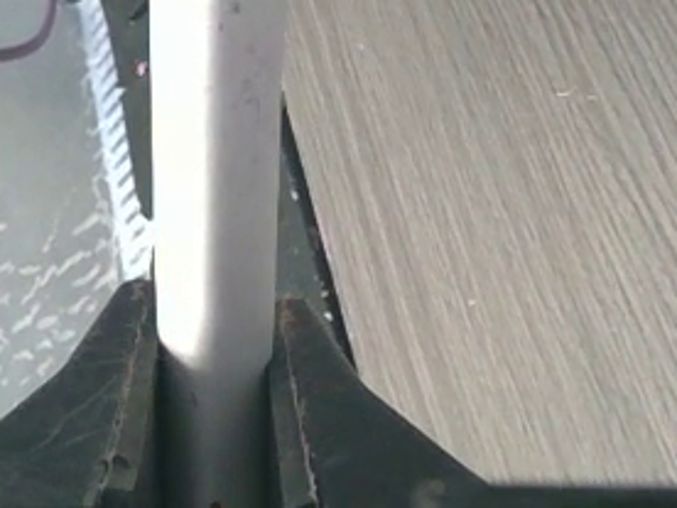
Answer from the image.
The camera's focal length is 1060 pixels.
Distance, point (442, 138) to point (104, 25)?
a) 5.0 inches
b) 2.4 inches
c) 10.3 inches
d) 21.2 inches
c
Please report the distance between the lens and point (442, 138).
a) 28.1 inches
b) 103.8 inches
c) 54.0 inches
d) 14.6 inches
d
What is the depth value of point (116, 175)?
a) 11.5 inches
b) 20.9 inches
b
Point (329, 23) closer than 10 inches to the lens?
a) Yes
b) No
b
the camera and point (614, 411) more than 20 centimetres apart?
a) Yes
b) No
a
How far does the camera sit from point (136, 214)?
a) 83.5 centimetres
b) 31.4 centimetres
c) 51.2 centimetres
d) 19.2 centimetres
c
